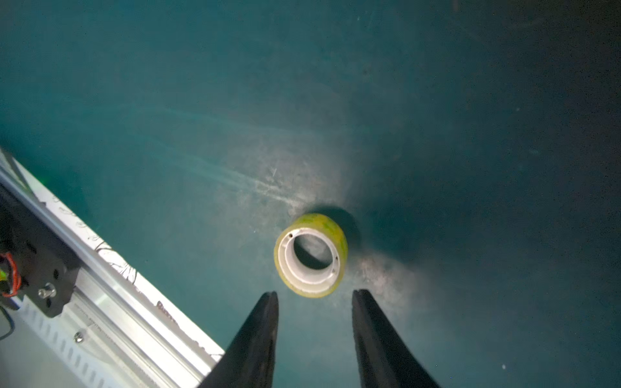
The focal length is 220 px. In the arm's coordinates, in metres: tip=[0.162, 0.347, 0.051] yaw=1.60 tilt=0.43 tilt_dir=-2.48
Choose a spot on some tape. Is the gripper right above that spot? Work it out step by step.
Tape: at (310, 255)
Spot straight below the gripper: (322, 279)
Gap right in the image ≈ -0.010 m
Gap up in the image ≈ 0.006 m
Image right, in the arm's axes = (cos(yaw), sin(yaw)) = (cos(1.60), sin(1.60)) = (-0.029, 1.000)
Image up, in the arm's axes = (-sin(yaw), cos(yaw)) = (-1.000, -0.029)
Move = gap right · image right + gap up · image up = -0.010 · (-0.029, 1.000) + 0.006 · (-1.000, -0.029) = (-0.006, -0.010) m
New position = tip + move = (0.162, 0.347) + (-0.006, -0.010) = (0.156, 0.337) m
Length of the move = √((-0.006)² + (-0.010)²) = 0.012 m
Lined up (within 0.02 m)? 0.012 < 0.02, so yes
